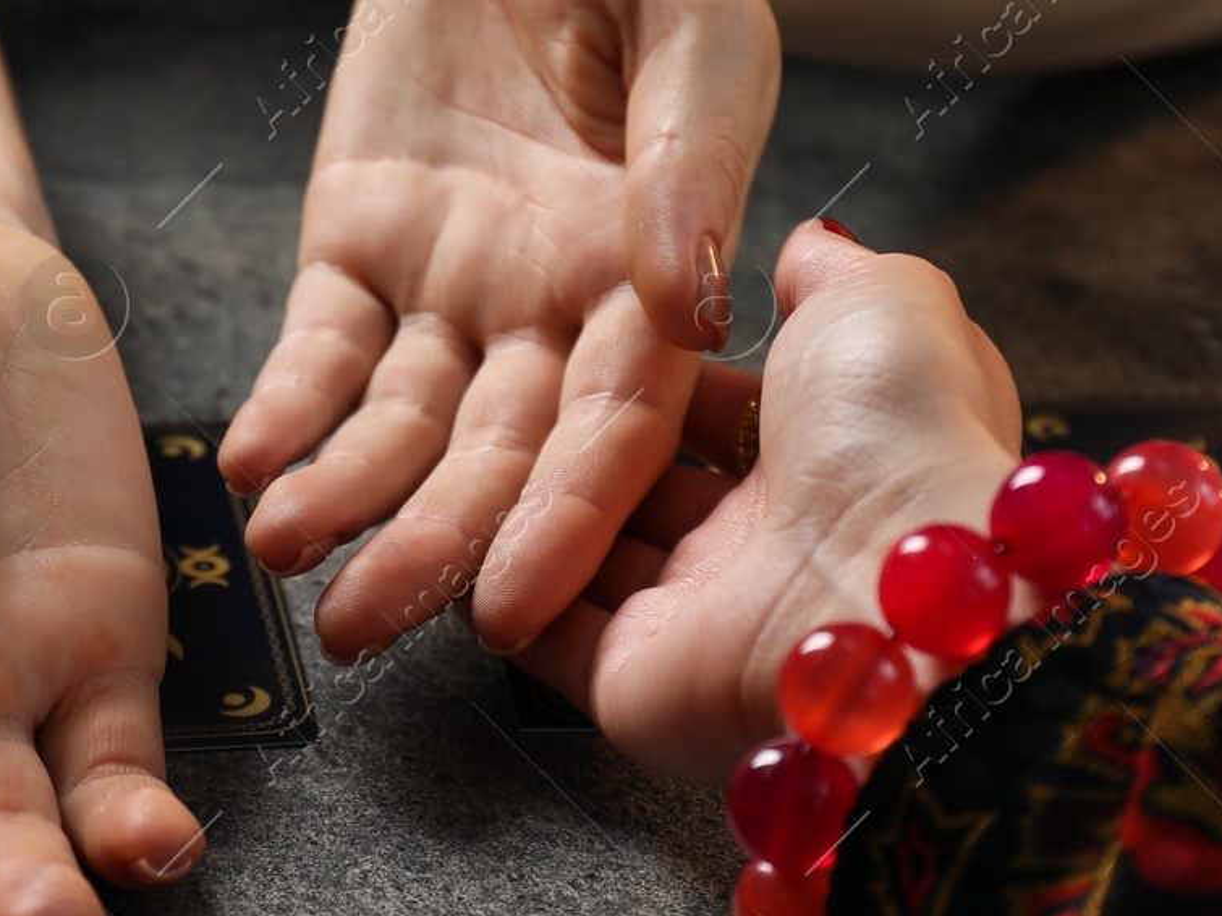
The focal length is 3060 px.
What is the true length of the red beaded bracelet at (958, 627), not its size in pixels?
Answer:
8.8 cm
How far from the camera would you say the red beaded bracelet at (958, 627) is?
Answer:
42.4 cm
